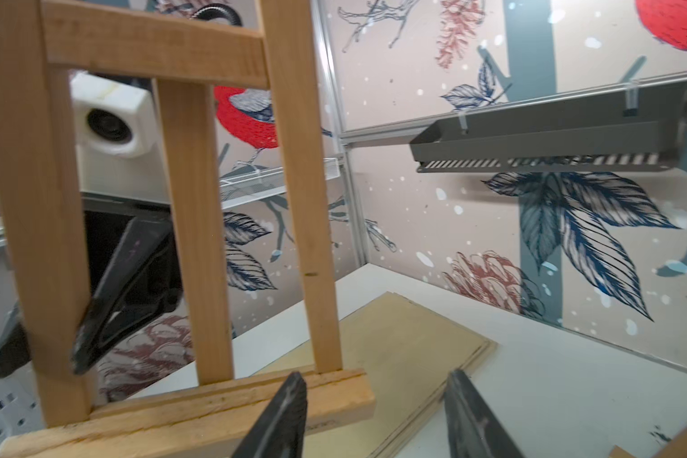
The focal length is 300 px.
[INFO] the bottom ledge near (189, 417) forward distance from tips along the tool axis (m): 0.032
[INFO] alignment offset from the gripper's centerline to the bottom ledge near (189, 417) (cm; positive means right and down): [-9.7, 7.0]
